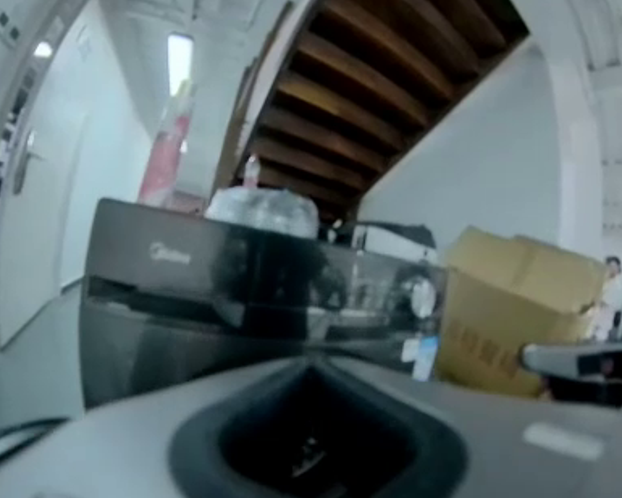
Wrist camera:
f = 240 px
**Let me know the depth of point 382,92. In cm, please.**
141.1 cm.

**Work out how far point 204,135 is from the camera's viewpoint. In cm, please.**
385.6 cm.

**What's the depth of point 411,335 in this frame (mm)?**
396 mm.

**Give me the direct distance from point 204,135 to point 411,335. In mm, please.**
4581 mm.

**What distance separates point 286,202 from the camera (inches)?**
48.0 in.

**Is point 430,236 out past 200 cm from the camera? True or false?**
False.

